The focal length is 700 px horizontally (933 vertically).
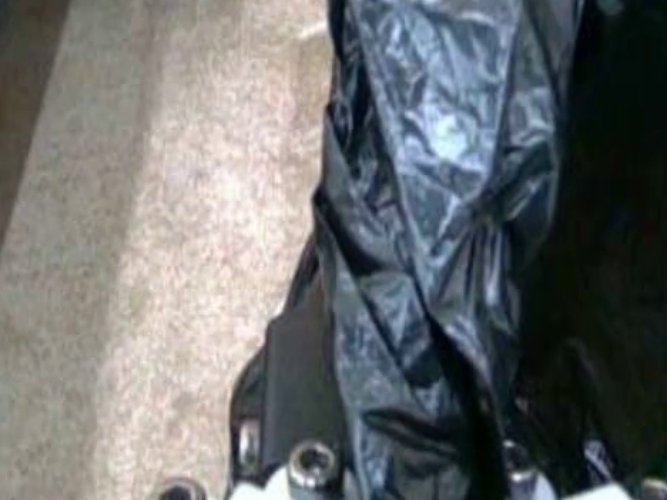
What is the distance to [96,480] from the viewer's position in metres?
0.528

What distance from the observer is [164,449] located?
530 millimetres

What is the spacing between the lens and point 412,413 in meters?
0.088

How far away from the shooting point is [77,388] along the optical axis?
0.578m

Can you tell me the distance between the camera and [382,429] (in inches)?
3.46

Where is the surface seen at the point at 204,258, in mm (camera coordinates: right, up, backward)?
(-118, -6, -624)

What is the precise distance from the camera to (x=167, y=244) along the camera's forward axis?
2.107 ft

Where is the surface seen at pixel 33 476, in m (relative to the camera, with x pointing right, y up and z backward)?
(-0.242, -0.136, -0.541)

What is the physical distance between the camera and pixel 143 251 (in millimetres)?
645

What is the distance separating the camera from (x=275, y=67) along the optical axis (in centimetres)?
73.9

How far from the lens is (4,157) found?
762mm
